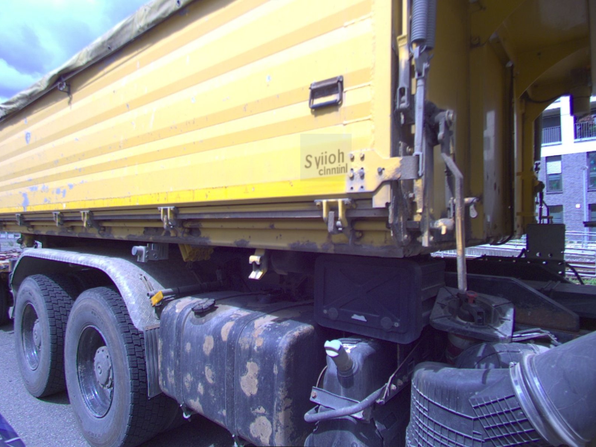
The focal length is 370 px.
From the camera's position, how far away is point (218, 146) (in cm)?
188

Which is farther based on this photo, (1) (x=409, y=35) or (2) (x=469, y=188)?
(2) (x=469, y=188)

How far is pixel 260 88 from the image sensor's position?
1442 mm

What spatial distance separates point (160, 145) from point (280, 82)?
1.04 m

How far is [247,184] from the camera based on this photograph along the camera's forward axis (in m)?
1.84

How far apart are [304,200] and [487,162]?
62 centimetres

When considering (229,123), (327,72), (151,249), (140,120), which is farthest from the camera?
(151,249)

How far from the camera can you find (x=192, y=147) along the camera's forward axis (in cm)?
190

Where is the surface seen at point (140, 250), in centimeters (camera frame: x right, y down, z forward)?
(-118, 20, 272)

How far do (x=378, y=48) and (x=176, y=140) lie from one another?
4.02 ft

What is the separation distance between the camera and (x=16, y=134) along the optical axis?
3.24 meters

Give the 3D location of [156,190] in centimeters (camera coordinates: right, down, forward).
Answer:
(-78, -18, 200)

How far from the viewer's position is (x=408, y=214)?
1.37 metres

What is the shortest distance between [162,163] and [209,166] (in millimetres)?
316

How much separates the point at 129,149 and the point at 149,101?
27cm

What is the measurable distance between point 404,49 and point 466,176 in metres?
0.48

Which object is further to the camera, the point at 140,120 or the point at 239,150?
the point at 239,150

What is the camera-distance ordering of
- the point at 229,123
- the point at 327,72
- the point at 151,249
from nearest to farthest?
the point at 327,72
the point at 229,123
the point at 151,249

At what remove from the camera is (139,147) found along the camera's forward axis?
167cm

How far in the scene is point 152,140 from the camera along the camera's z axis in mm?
1578

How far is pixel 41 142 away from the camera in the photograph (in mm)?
2812

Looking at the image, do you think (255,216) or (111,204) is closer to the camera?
(255,216)

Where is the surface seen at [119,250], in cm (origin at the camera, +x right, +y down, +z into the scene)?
(-134, 20, 271)
